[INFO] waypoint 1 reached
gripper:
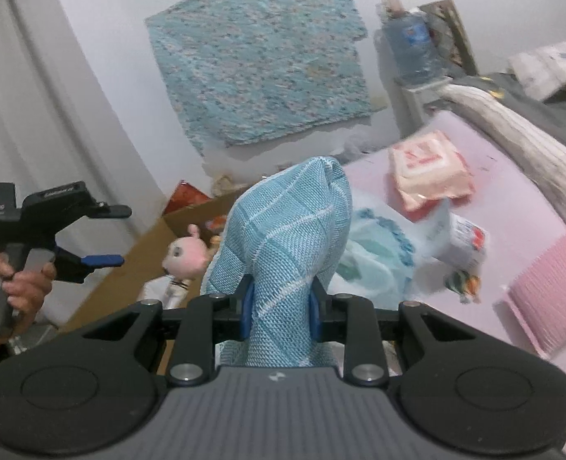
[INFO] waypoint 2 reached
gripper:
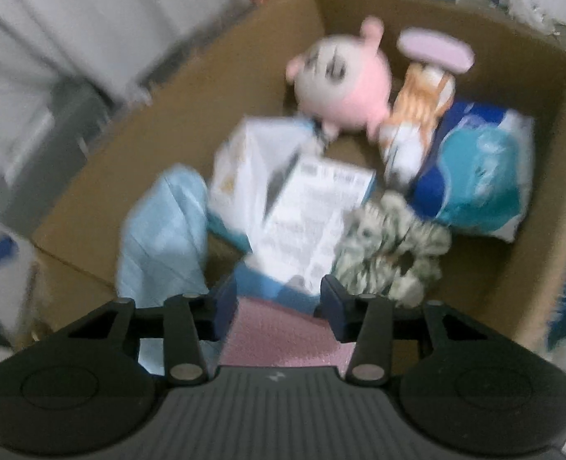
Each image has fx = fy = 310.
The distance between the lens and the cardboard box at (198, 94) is 23 centimetres.
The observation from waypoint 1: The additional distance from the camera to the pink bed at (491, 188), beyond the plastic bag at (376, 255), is 7 centimetres.
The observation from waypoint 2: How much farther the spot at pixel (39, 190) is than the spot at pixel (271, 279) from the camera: 55 centimetres.
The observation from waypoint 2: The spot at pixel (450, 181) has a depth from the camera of 19 centimetres.
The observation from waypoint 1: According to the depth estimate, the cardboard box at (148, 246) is 60 centimetres from the camera.
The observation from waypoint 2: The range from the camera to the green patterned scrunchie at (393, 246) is 20 centimetres.
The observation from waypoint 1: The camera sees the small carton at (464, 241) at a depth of 26 centimetres.
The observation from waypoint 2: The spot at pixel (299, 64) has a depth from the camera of 27 centimetres.
